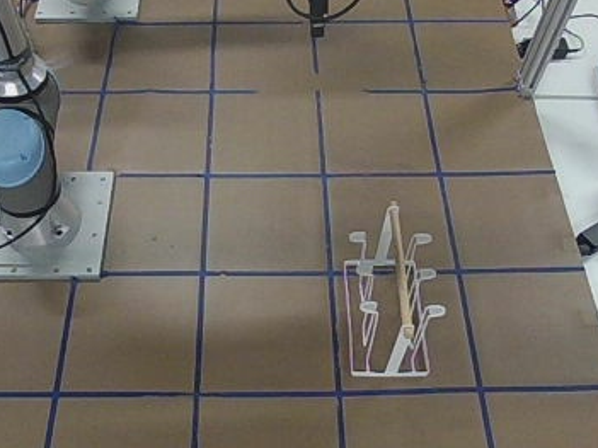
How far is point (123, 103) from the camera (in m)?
1.405
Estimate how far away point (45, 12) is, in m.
1.554
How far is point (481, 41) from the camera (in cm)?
150.4
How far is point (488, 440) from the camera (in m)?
1.021
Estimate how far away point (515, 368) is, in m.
1.085
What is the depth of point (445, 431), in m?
1.030
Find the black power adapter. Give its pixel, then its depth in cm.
(590, 241), 128.4 cm
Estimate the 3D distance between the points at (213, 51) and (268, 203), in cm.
47.8
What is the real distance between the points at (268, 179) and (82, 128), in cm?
42.7
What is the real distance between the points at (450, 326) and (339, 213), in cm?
31.3
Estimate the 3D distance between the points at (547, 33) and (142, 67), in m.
0.878
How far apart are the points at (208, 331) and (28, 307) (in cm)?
33.6
